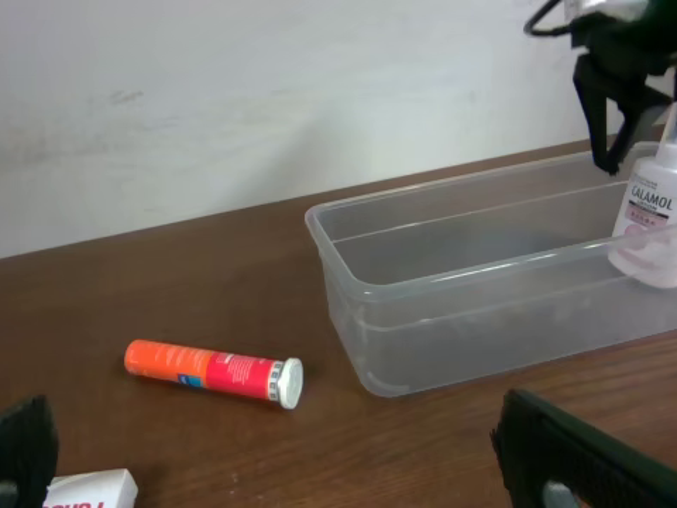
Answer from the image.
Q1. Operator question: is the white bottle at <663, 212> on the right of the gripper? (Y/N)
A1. Y

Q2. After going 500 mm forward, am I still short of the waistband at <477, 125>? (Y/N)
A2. I can't see the waistband here.

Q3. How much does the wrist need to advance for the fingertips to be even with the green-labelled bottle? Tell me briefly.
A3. I don't see the green-labelled bottle anywhere in the frame.

